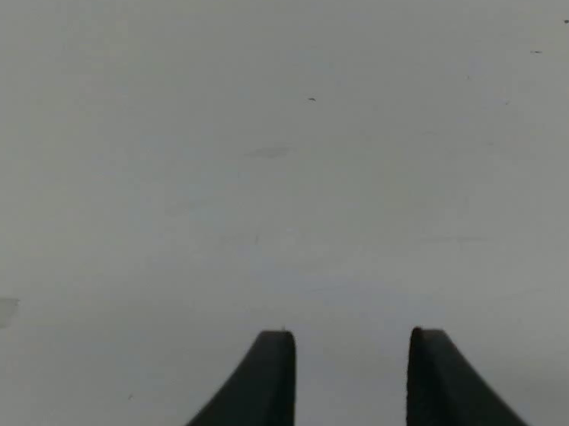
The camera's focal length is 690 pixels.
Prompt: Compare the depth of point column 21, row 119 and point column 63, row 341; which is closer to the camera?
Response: Point column 63, row 341.

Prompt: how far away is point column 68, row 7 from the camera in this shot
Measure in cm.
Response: 42.6 centimetres.

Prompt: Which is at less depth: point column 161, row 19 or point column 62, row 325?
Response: Point column 62, row 325.

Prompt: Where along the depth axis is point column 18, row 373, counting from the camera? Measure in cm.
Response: 24.3 centimetres.

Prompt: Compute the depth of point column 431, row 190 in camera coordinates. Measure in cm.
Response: 31.1 centimetres.

